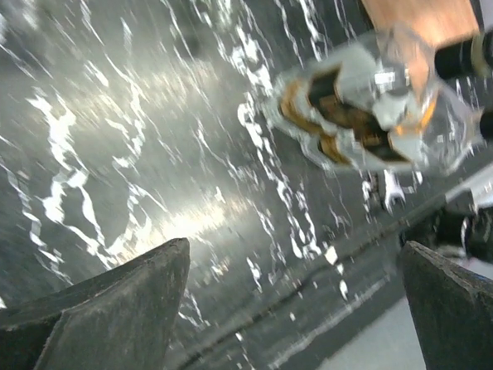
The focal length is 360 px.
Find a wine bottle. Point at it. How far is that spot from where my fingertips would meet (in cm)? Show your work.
Where the fingertips would meet: at (293, 245), depth ≈ 14.9 cm
Wine bottle: at (492, 51), depth ≈ 22.3 cm
Ahead = object depth - fingertip depth = 22.3 - 14.9 = 7.4 cm
Right of the fingertips ≈ 12.4 cm
Down from the fingertips ≈ -11.2 cm
Distance = √(ahead² + right² + down²) = √(7.4² + 12.4² + (-11.2)²) = 18.3 cm
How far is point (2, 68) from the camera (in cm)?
29.9
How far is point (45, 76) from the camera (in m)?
0.315
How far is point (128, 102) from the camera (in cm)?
35.3
